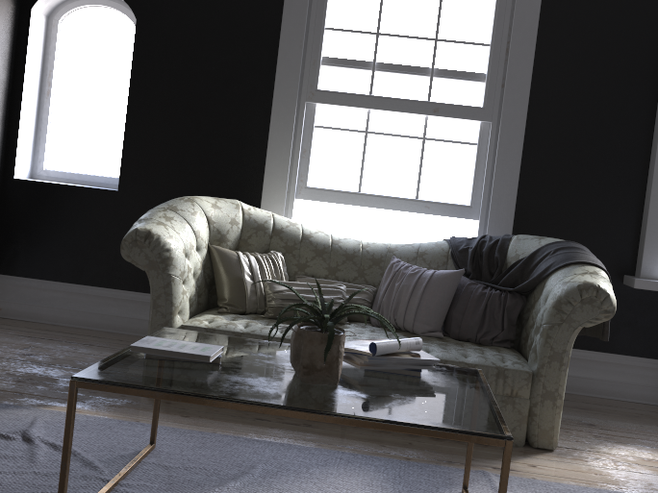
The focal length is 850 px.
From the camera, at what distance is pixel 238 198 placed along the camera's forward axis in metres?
6.45

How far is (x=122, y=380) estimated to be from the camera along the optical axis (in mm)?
2848

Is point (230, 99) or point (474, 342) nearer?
point (474, 342)

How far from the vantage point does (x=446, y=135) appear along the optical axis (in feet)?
20.5

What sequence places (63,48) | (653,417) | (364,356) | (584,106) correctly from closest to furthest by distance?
(364,356) → (653,417) → (584,106) → (63,48)

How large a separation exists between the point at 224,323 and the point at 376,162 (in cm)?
199

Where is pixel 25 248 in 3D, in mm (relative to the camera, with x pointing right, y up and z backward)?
(-2348, -14, -6616)

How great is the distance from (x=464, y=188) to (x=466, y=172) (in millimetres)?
121

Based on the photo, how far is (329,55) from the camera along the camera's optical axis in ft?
20.5

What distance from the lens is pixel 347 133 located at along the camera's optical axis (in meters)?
6.31

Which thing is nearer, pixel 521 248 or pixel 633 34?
pixel 521 248

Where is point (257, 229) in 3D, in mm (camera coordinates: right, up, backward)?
(-478, 116, -5698)

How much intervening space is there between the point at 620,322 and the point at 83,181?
4.29 meters

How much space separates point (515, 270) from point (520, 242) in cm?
25

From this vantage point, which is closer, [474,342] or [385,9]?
[474,342]

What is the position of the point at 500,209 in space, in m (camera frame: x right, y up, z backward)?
(1.24, 0.26, -6.14)

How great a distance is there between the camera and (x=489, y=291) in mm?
5280

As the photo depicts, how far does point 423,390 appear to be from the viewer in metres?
3.22

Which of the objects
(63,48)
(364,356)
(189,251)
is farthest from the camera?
(63,48)

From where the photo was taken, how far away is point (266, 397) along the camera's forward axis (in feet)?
9.32

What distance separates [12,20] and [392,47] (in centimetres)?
287

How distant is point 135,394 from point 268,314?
242 cm

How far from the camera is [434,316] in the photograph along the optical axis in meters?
5.25
